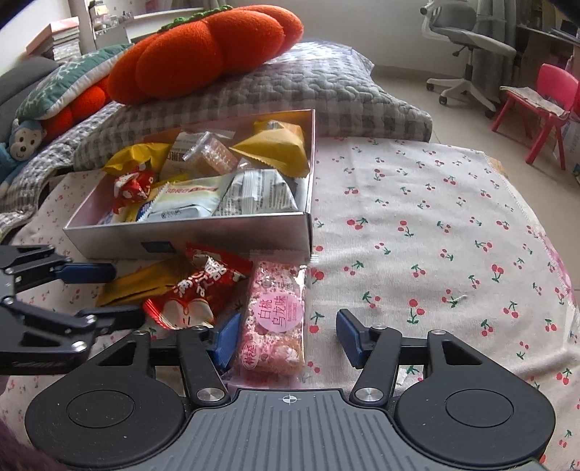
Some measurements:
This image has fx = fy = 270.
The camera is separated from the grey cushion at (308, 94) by 0.324 metres.
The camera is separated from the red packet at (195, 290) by 0.162 metres.
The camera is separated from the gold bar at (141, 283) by 0.194 metres.
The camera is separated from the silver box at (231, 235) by 0.190 metres.
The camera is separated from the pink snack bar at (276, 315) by 0.128 metres.
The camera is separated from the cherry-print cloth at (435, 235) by 0.207 metres.
